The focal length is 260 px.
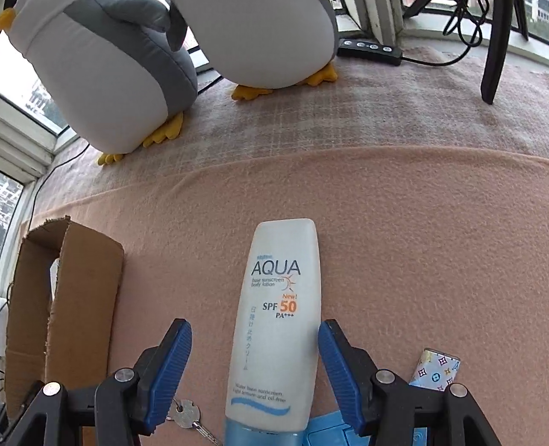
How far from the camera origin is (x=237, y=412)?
10.2 centimetres

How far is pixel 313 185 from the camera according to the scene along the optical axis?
175mm

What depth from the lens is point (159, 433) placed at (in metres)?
0.133

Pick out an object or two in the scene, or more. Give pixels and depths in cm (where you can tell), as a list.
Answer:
- tripod leg (496, 45)
- key (186, 416): 13.2 cm
- white AQUA sunscreen tube (278, 322): 11.9 cm
- small patterned case (436, 369): 9.7 cm

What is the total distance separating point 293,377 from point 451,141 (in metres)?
0.187

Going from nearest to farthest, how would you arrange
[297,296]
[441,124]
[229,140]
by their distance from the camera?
[297,296] → [441,124] → [229,140]

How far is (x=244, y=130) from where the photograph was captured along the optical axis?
225mm

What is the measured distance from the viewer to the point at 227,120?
24.1 cm

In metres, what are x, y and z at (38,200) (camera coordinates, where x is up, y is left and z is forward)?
(0.071, 0.510, 0.406)

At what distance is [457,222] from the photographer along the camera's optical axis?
13.2 cm

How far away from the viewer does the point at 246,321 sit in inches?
4.91

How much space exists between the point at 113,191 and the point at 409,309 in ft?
1.001

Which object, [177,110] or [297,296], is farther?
[177,110]

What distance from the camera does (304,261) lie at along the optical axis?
0.443 ft

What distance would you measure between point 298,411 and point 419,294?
8.7 cm

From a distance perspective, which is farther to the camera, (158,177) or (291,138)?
(158,177)

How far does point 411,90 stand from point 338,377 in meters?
0.220

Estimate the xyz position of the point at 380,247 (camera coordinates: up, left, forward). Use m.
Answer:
(-0.013, -0.061, 0.143)
